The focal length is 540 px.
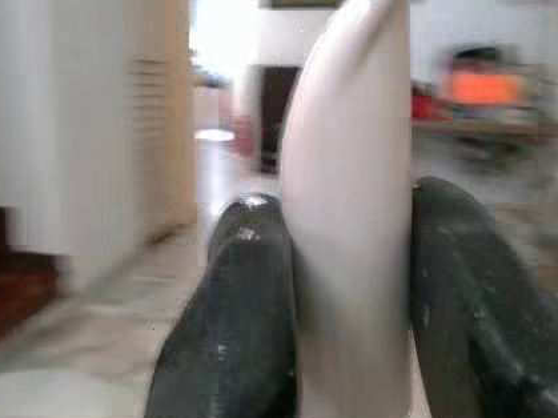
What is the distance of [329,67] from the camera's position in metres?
0.072

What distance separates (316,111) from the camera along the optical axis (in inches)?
2.92

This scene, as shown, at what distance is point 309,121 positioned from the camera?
7.5cm

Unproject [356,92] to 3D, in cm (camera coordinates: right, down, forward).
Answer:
(1.0, -1.6, 7.3)

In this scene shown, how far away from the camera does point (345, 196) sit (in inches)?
3.03

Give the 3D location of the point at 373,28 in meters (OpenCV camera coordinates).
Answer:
(0.012, -0.023, 0.069)

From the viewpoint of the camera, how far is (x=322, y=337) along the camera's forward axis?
8.6 cm

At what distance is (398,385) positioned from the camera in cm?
9.1

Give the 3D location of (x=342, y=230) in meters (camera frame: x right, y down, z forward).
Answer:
(0.009, 0.003, 0.079)

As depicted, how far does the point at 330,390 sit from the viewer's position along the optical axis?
0.297 ft

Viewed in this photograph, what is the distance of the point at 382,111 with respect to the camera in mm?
75

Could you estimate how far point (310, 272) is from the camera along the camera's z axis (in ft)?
0.273
